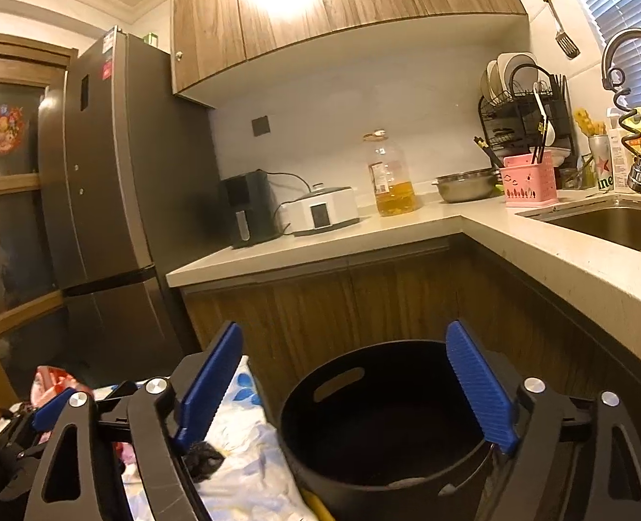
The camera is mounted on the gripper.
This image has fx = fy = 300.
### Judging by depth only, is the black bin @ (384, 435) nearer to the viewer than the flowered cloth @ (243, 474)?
No.

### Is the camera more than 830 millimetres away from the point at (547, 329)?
No.

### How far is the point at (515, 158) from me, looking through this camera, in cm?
Depth: 63.1 centimetres.

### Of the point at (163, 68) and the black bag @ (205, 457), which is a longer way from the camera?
The point at (163, 68) is the farther one.

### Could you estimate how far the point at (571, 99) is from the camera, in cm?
That's 66.3 centimetres.

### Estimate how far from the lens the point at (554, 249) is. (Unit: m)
Maybe 0.285 metres.

